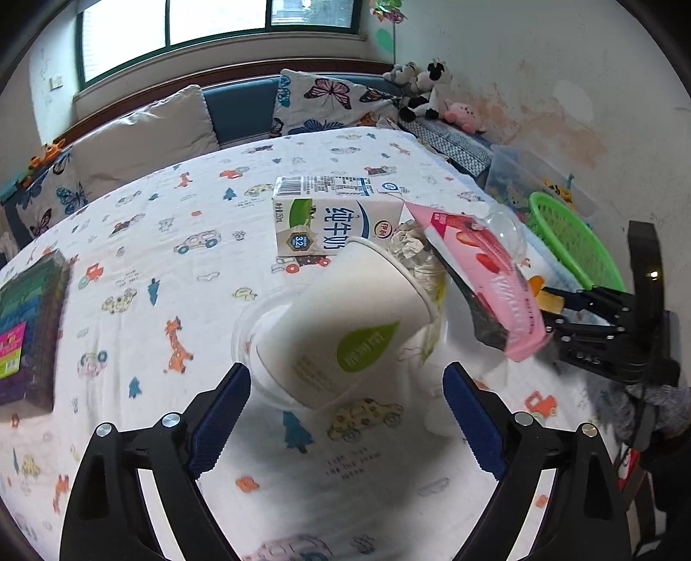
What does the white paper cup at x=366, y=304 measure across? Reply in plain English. Close to 0.055 metres.
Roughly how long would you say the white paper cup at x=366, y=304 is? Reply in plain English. About 0.083 metres.
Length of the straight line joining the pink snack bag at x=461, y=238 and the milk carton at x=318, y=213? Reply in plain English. Straight line: 0.112 metres.
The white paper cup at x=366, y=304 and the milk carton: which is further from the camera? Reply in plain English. The milk carton is deeper.
